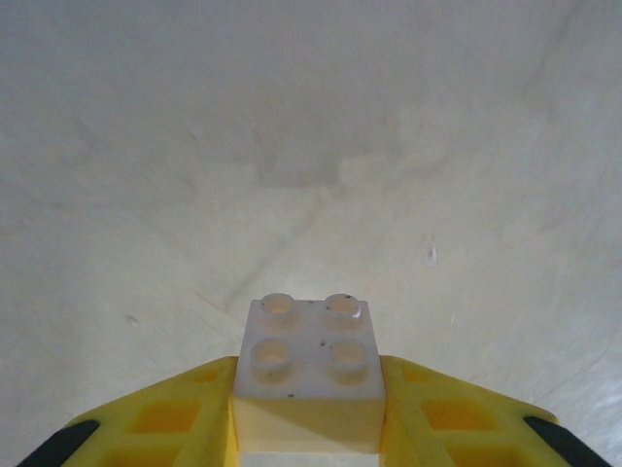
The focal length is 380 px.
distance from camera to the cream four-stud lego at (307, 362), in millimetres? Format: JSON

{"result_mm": 83}

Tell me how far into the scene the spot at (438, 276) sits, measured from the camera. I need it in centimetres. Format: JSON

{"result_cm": 17.0}

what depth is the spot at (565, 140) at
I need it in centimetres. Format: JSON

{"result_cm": 15.4}

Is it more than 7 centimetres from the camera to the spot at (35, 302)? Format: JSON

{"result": true}

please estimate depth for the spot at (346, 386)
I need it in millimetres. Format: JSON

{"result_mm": 78}

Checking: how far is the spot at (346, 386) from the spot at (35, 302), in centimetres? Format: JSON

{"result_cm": 15.6}

